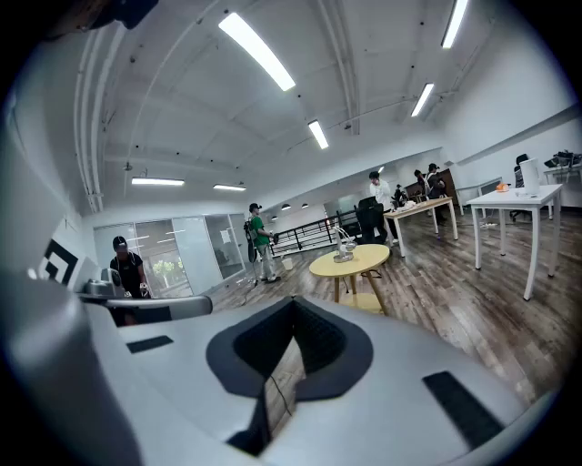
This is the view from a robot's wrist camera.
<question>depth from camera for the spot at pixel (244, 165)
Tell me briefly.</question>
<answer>Close to 4.58 metres.</answer>
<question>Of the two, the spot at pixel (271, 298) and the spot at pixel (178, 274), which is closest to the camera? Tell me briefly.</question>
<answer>It's the spot at pixel (271, 298).</answer>
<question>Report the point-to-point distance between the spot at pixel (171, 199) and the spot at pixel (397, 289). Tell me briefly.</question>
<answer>They're about 5.65 metres apart.</answer>
